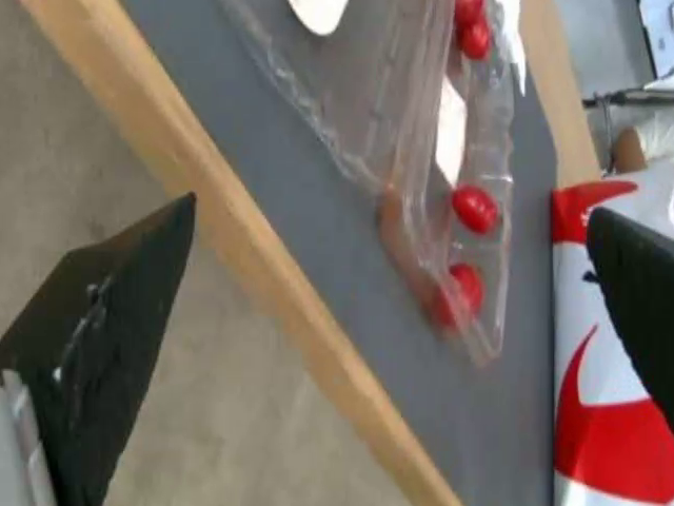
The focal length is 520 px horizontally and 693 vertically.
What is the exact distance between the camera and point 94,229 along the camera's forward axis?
998 mm

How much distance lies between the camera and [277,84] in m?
0.198

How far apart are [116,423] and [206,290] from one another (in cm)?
112.8

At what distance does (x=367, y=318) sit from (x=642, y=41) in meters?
3.557

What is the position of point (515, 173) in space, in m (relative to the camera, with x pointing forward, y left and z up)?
(0.454, -0.162, 0.054)

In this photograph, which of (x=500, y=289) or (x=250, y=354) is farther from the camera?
(x=250, y=354)

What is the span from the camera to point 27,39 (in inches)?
37.12

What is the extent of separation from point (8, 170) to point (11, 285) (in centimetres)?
15.2

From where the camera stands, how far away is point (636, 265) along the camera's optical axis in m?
0.102

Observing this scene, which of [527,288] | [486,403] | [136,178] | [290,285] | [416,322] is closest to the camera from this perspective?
[290,285]

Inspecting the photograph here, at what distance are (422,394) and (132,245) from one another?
187 millimetres

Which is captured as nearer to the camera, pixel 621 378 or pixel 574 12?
pixel 621 378

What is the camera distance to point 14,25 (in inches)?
36.59

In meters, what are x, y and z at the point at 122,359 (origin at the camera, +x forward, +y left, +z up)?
(0.094, 0.039, -0.014)

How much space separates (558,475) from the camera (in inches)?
15.53

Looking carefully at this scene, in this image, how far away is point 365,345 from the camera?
0.225 m

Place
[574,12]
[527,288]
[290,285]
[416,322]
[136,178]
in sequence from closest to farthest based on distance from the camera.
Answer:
[290,285] < [416,322] < [527,288] < [136,178] < [574,12]

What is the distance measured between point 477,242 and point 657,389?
0.670 ft

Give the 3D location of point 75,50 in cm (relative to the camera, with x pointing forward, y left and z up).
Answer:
(14.8, 7.6, 4.4)

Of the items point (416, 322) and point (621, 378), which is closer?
point (416, 322)

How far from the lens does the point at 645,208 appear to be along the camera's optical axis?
433 millimetres

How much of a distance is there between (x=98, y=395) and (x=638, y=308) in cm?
10.3

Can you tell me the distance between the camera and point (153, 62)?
153 mm
